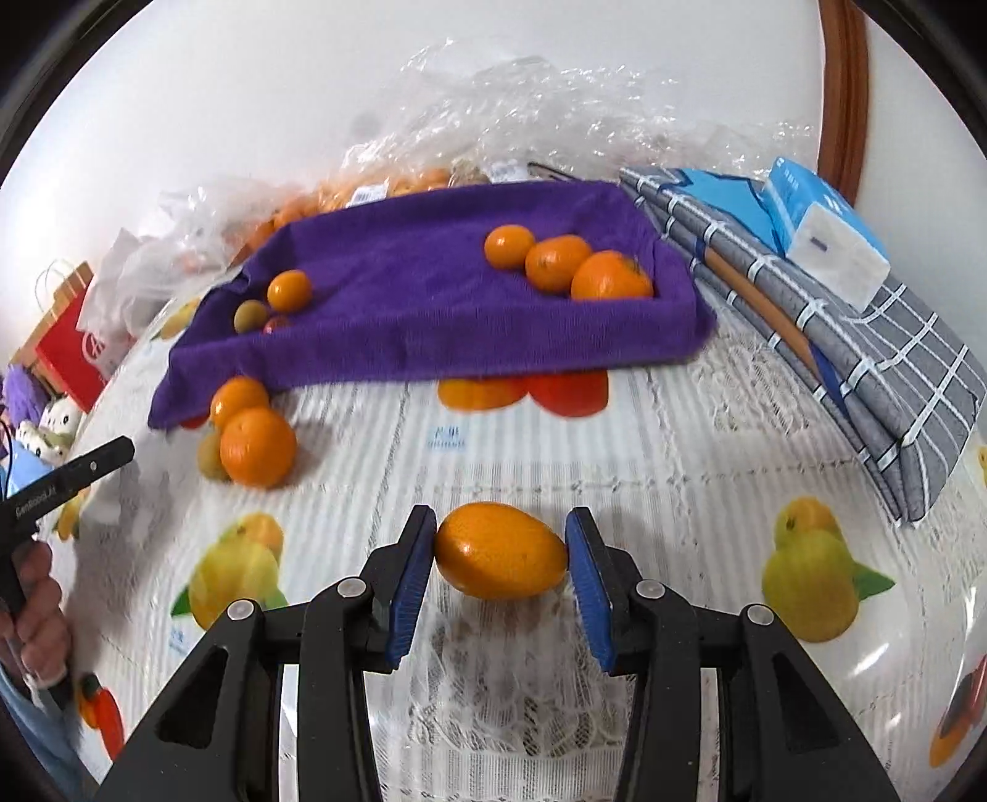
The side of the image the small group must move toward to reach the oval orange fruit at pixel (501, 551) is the right.
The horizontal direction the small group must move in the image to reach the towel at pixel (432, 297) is right.
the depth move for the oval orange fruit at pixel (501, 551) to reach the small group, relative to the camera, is farther
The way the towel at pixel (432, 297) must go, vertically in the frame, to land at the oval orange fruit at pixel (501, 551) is down.
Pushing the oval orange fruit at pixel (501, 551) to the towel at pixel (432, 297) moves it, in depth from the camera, farther
